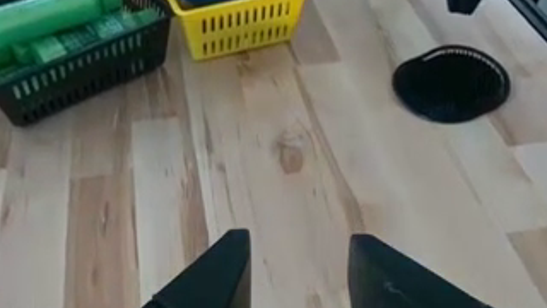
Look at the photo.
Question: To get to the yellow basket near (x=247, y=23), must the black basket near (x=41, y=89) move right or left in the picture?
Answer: right

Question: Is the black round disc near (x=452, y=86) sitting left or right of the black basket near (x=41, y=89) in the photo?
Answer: right

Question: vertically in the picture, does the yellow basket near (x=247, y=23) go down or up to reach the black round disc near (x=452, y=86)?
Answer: down

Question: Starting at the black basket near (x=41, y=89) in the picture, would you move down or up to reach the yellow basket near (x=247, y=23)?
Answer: up

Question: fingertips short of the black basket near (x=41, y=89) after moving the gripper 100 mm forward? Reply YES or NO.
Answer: YES

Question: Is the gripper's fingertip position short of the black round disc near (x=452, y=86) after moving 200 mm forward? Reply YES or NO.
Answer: YES

